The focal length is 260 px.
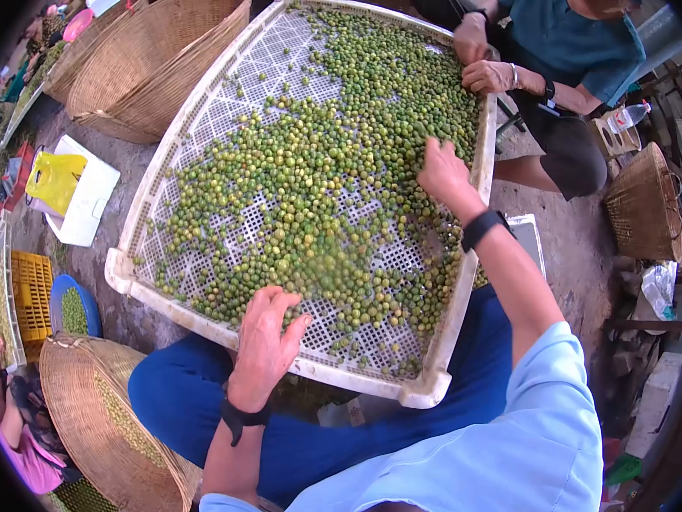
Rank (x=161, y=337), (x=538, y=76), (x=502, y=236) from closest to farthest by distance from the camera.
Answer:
(x=502, y=236) < (x=538, y=76) < (x=161, y=337)

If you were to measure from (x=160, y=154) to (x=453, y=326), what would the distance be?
1.844 feet

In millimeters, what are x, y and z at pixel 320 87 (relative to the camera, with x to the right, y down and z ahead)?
(-44, -324, 431)

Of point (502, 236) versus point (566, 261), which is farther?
point (566, 261)

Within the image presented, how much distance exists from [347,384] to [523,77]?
63.8 centimetres

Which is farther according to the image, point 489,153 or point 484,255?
point 489,153

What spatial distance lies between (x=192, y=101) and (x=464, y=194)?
0.490 metres

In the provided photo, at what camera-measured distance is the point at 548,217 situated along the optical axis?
73.2 cm

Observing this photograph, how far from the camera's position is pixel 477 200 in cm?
29.7

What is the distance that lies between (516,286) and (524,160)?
0.386 m

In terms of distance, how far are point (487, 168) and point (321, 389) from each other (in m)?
0.641

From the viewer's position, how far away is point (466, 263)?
36.7 cm

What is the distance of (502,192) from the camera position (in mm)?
727

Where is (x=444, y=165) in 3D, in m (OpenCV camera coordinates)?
(0.143, -0.126, 0.330)

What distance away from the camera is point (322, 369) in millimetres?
341

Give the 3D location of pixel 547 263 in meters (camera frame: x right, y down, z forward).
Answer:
(0.734, 0.031, 0.720)

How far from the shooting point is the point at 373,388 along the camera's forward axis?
341 mm

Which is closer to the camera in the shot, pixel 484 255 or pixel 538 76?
pixel 484 255

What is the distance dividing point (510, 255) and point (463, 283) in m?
0.114

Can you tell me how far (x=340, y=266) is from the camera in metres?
0.391

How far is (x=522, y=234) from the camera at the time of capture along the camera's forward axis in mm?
614

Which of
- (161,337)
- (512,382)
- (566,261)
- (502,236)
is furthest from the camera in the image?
(566,261)

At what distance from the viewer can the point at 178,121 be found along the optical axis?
1.178 feet
